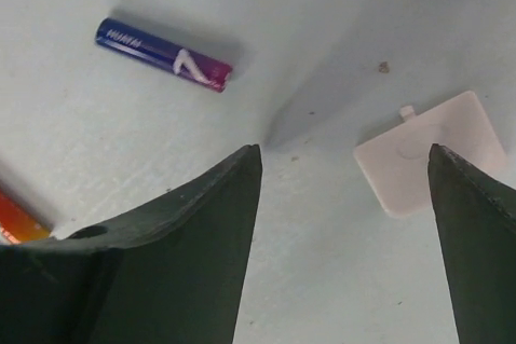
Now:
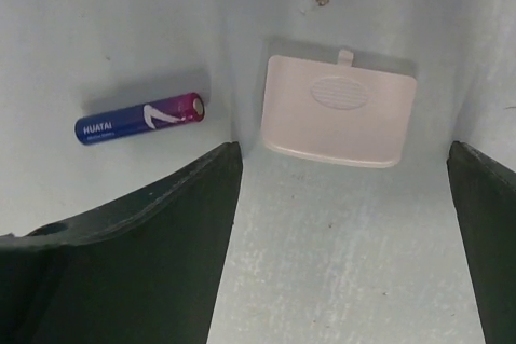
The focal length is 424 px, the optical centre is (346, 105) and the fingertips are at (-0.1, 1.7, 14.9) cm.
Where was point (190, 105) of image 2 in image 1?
[222, 75]
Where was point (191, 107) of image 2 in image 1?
[222, 77]
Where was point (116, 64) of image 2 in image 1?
out of view
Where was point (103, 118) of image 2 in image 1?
[135, 33]
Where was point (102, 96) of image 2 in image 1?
[141, 12]
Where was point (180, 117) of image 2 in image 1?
[208, 79]
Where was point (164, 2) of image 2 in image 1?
out of view
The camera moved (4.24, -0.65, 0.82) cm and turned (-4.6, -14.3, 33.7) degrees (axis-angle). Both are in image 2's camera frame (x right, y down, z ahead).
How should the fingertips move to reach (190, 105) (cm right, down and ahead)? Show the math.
Same point in image 1: (222, 75)
Lens distortion: small
Corrected for the turn = (222, 75) rotated by (4.6, 14.3, -33.7) degrees = (320, 86)
Disparity in x = 320 - 190 = 130 px
Pixels from centre = 320 - 346 = -26 px
Depth = (focal length · move right - pixels from centre · move ahead) / disparity = (424 · 4.24 - (-26) · 0.82) / 130 = (1797.76 - (-21.32)) / 130 = 1819.08 / 130 = 14.0 cm
Right of the camera = (x - centre x) · depth / focal length = (190 - 346) · 14.0 / 424 = -5.2 cm
Down from the camera = (y - centre y) · depth / focal length = (105 - 105) · 14.0 / 424 = 0.0 cm
Offset = (right, down, depth) - fingertips = (-5.2, 0.0, 14.0) - (-0.1, 1.7, 14.9) = (-5.1, -1.7, -0.9) cm
Is that point where the fingertips would close? no
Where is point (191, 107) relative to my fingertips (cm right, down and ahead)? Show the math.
Same point in image 1: (222, 77)
Lens distortion: small
Corrected for the turn = (222, 77) rotated by (4.6, 14.3, -33.7) degrees = (321, 87)
Disparity in x = 321 - 191 = 130 px
Pixels from centre = 321 - 346 = -25 px
Depth = (focal length · move right - pixels from centre · move ahead) / disparity = (424 · 4.24 - (-25) · 0.82) / 130 = (1797.76 - (-20.5)) / 130 = 1818.26 / 130 = 14.0 cm
Right of the camera = (x - centre x) · depth / focal length = (191 - 346) · 14.0 / 424 = -5.1 cm
Down from the camera = (y - centre y) · depth / focal length = (107 - 105) · 14.0 / 424 = 0.1 cm
Offset = (right, down, depth) - fingertips = (-5.1, 0.1, 14.0) - (-0.1, 1.7, 14.9) = (-5.0, -1.6, -0.9) cm
Is that point where the fingertips would close? no
